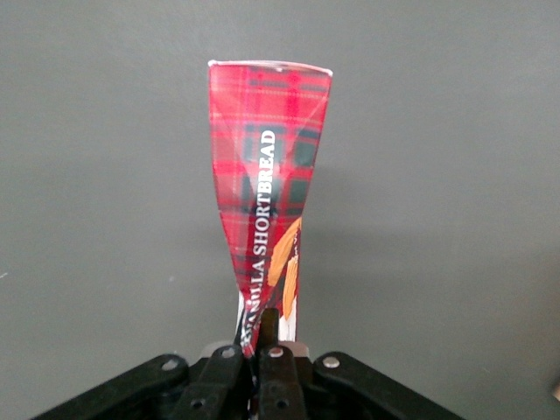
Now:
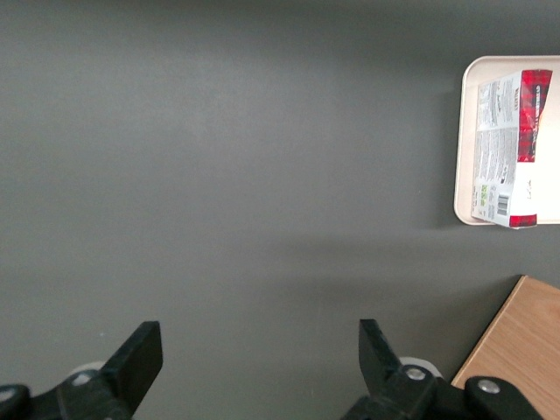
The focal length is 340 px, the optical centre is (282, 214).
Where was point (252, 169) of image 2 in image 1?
[394, 50]
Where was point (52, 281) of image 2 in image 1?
[104, 205]
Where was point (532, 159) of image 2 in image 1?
out of view
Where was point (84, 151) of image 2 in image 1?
[157, 12]
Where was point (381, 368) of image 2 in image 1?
on the gripper
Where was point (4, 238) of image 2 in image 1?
[37, 141]
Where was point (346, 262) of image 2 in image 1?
[498, 185]
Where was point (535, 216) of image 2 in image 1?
out of view
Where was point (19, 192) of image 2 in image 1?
[59, 71]
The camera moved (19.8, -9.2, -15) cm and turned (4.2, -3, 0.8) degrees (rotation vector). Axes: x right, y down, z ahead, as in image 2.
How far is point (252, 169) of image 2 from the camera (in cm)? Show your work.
Match in image 1: (394, 50)
Lens distortion: small
Corrected for the turn = (394, 50) rotated by (-4.2, 3, -0.8) degrees = (408, 75)
Disparity in x = 408 - 252 = 156 px
Pixels from centre = 408 - 282 = 126 px
Depth = (focal length * move right - pixels from centre * move ahead) / disparity = (340 * 19.8 - 126 * (-15)) / 156 = (6732 - (-1890)) / 156 = 8622 / 156 = 55.3 cm
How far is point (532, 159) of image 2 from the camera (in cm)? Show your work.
Match in image 1: out of view, so can't triangulate
Depth by eye ≈ 45.1 cm
